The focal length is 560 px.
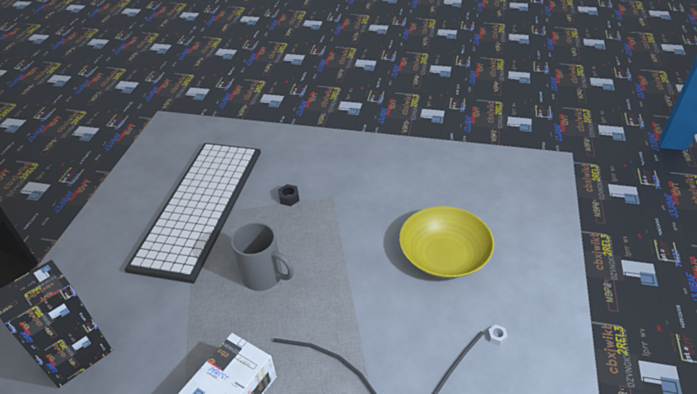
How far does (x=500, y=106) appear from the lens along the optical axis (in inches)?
101.92

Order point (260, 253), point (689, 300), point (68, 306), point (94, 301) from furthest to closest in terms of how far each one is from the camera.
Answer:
point (689, 300)
point (94, 301)
point (260, 253)
point (68, 306)

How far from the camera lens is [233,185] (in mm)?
1110

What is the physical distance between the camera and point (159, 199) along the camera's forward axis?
43.86 inches

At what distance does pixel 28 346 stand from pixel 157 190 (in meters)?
0.443

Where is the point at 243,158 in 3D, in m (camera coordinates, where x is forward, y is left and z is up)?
(1.169, 0.221, 0.081)

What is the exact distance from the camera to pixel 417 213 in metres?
1.004

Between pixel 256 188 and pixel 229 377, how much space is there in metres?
0.452

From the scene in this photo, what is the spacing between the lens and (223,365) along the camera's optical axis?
0.778 meters

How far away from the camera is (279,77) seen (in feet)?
9.314

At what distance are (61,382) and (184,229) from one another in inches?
12.69

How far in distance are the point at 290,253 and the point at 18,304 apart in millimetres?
428

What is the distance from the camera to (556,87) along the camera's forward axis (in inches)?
105.59

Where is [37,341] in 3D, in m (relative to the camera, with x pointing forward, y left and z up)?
(0.758, 0.425, -0.198)

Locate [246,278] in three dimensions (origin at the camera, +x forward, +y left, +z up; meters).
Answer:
(0.928, 0.171, -0.137)

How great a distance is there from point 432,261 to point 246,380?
0.382 meters

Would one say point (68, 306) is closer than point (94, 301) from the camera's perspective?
Yes

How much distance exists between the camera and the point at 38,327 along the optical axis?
2.454ft

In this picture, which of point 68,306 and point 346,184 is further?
point 346,184

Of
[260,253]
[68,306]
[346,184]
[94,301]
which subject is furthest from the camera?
[346,184]

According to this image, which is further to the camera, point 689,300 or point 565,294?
point 689,300

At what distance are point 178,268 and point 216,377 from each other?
10.25 inches

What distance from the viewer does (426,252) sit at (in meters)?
0.985
